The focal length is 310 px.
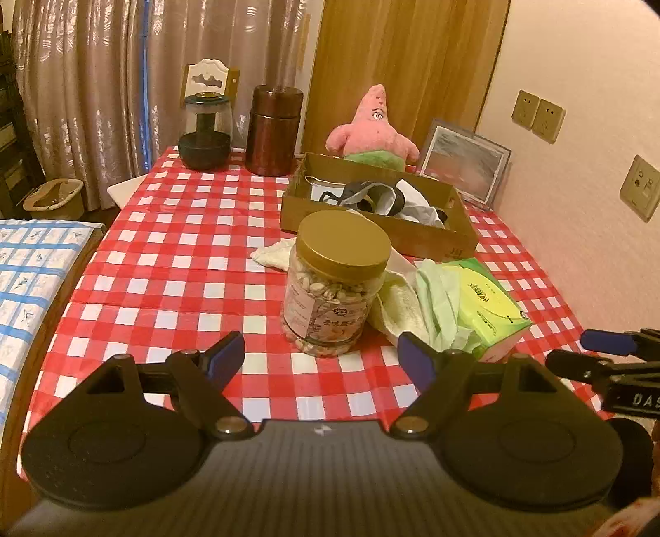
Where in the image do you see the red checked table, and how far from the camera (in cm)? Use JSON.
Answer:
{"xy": [173, 264], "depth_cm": 40.4}

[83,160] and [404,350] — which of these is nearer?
[404,350]

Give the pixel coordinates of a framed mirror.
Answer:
(464, 165)

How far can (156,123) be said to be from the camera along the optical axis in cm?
137.7

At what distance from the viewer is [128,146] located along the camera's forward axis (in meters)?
1.40

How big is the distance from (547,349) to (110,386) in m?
0.53

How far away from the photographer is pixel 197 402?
0.223 ft

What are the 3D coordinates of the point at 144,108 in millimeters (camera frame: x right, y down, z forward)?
(-962, -831, 1322)

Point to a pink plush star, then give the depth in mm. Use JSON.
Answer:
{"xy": [373, 132], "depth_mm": 636}

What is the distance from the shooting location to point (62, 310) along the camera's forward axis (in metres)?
0.63

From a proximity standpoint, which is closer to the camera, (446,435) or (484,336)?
(446,435)

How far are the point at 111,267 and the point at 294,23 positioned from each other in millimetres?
1423

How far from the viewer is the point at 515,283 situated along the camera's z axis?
0.50 meters

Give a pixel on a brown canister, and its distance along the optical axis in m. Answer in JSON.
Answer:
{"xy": [274, 130], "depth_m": 0.596}

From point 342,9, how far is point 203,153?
18.71 inches

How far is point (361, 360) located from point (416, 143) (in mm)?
682

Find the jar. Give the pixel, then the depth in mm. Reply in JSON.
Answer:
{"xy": [336, 285], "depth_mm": 280}

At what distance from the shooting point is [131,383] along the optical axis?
0.229 ft

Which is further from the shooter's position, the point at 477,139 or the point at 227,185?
the point at 477,139

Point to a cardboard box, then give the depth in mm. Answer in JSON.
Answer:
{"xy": [421, 240], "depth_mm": 484}

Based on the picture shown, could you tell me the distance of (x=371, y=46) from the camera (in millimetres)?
613

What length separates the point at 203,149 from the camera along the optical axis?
589mm

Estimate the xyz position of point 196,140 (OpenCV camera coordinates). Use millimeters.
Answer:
(-268, -261, 587)
